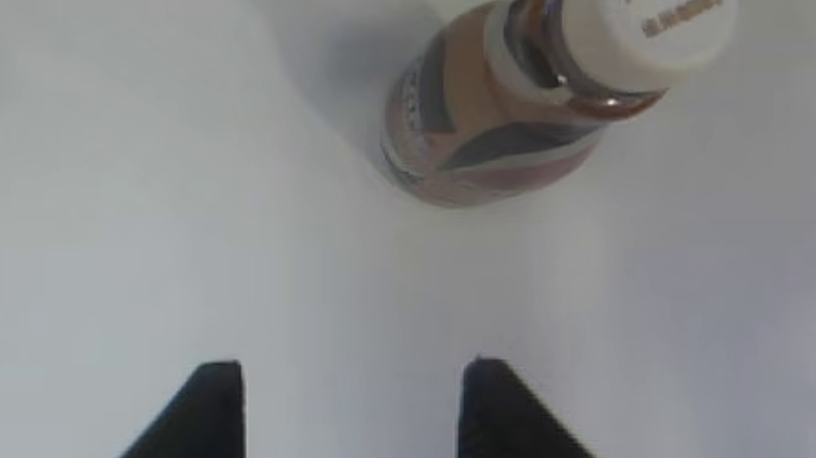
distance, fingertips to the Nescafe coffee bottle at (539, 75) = 11.8 cm.
